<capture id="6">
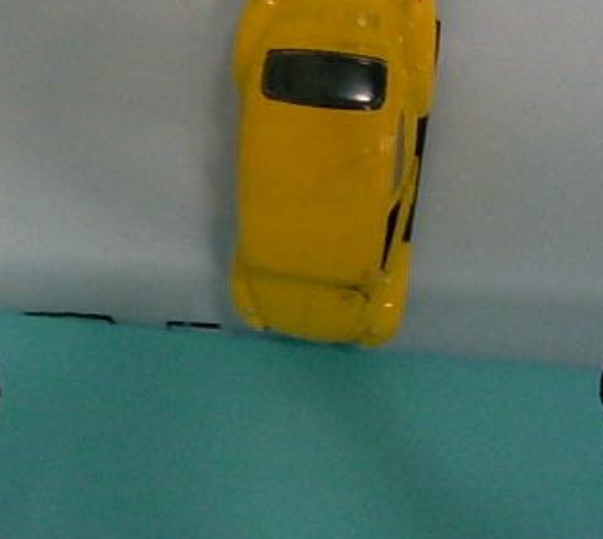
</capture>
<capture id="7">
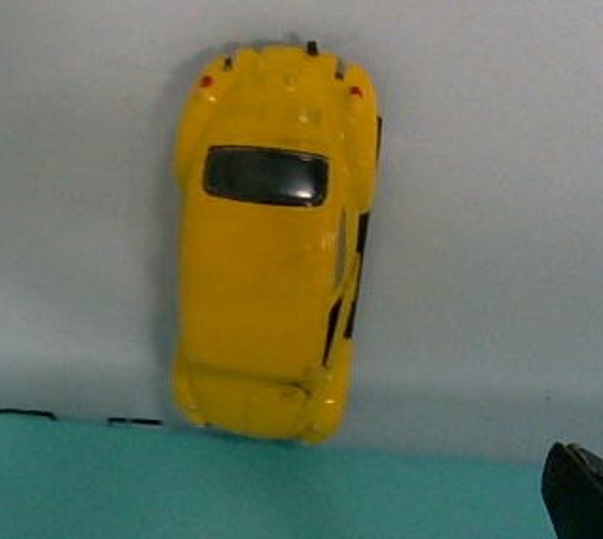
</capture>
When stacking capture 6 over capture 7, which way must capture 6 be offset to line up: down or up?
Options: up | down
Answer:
down
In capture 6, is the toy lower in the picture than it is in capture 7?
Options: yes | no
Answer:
no
